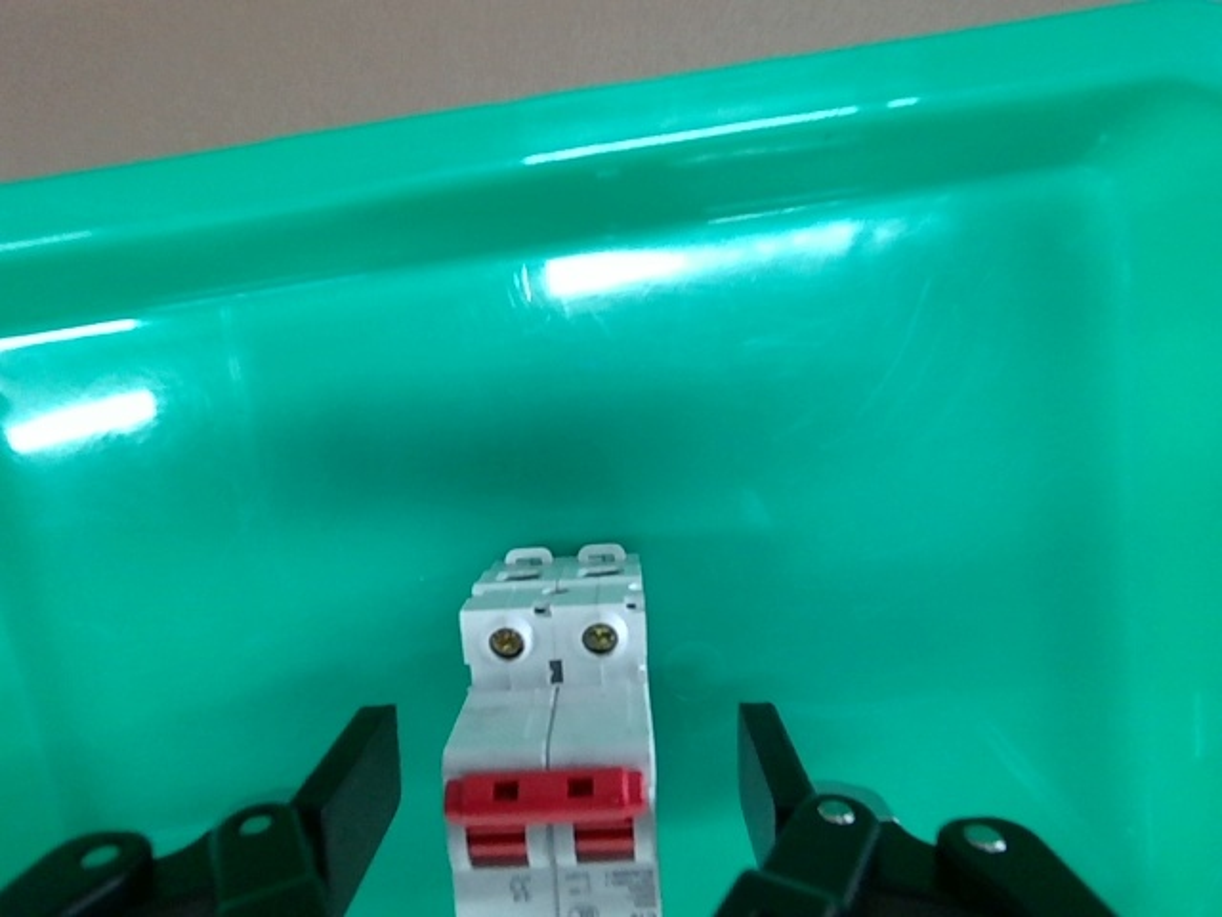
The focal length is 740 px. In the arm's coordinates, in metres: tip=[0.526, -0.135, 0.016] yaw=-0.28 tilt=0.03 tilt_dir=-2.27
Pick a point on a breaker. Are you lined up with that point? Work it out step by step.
Breaker: at (550, 734)
Where the gripper would land: (566, 730)
Gap right in the picture ≈ -0.001 m
Gap up in the picture ≈ 0.016 m
Picture right, in the arm's axes = (cos(yaw), sin(yaw)) = (cos(-0.28), sin(-0.28)) = (0.961, -0.276)
Picture up, in the arm's axes = (-sin(yaw), cos(yaw)) = (0.276, 0.961)
Move = gap right * picture right + gap up * picture up = -0.001 * (0.961, -0.276) + 0.016 * (0.276, 0.961) = (0.003, 0.016) m
New position = tip + move = (0.526, -0.135) + (0.003, 0.016) = (0.529, -0.119) m
Length of the move = sqrt(0.003^2 + 0.016^2) = 0.016 m
Lined up (within 0.02 m)? 0.016 < 0.02, so yes
